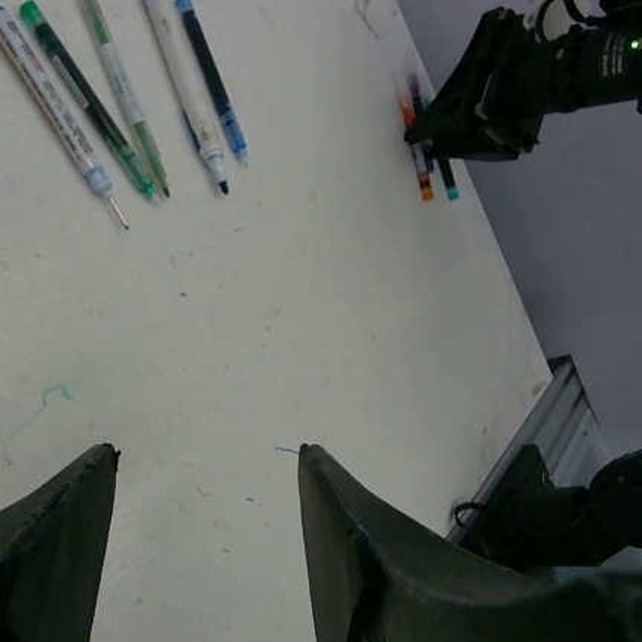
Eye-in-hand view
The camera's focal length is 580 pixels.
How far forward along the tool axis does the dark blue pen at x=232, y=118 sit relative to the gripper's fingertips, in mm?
292
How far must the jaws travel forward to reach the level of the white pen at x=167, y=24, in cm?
30.9
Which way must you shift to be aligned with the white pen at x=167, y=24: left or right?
left
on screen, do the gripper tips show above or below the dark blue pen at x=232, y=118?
below
